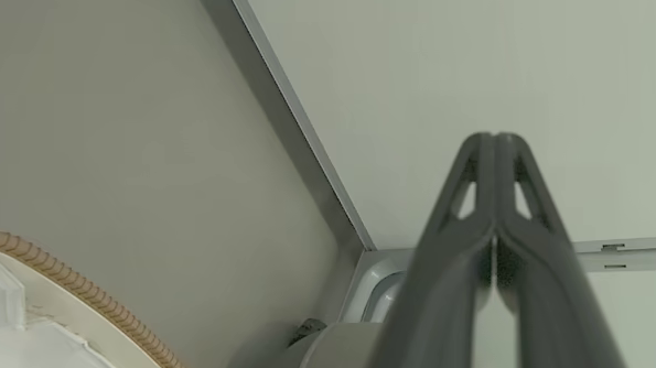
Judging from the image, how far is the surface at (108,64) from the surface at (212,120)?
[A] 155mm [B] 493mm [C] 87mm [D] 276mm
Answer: A
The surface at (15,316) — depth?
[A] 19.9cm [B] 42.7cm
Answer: B
